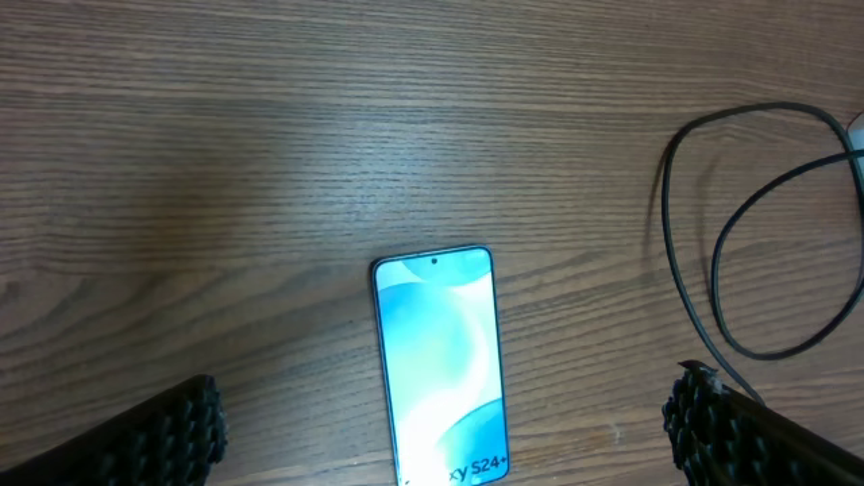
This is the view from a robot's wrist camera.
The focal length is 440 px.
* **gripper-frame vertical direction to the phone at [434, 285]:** Down.
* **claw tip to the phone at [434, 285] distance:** 0.168 m.
